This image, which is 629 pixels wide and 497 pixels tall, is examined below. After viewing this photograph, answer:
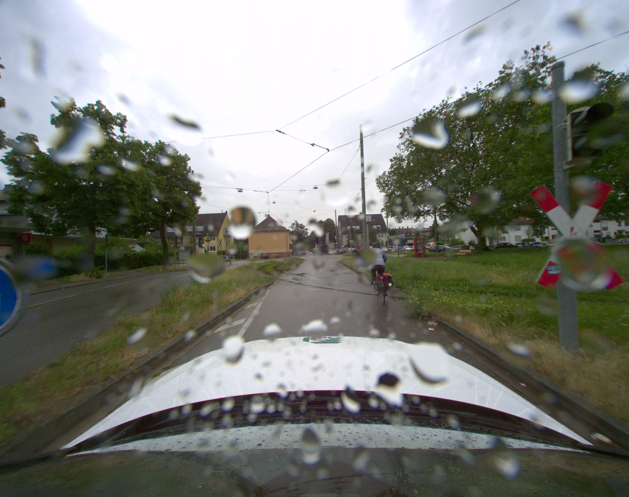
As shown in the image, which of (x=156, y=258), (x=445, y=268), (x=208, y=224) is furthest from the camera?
(x=208, y=224)

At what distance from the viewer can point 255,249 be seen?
197ft

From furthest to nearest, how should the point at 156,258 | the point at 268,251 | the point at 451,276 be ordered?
the point at 268,251 > the point at 156,258 > the point at 451,276

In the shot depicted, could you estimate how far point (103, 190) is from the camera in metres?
14.7

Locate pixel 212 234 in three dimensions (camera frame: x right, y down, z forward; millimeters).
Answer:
(-28329, -3247, 62908)

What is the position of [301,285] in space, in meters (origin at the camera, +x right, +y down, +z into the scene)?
(-0.74, 1.62, 10.07)

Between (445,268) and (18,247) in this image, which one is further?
(18,247)

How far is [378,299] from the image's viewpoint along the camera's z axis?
598 cm

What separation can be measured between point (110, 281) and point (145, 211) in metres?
20.9

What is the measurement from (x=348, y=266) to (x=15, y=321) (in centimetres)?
1762

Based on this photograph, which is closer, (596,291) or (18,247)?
(596,291)

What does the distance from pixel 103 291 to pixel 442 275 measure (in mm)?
8862

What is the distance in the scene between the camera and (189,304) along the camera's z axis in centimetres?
587

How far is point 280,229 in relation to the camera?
199ft

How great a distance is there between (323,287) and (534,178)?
13.9 meters

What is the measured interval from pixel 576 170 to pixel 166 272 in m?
29.3

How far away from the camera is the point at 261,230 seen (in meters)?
60.4

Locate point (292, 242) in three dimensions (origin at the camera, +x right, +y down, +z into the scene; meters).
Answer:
(-8.54, -1.61, 74.59)

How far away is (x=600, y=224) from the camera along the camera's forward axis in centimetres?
6506

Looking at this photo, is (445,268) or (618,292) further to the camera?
(445,268)

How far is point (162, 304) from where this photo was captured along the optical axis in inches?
241

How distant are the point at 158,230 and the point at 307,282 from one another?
22402 millimetres

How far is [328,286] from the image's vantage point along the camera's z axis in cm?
936
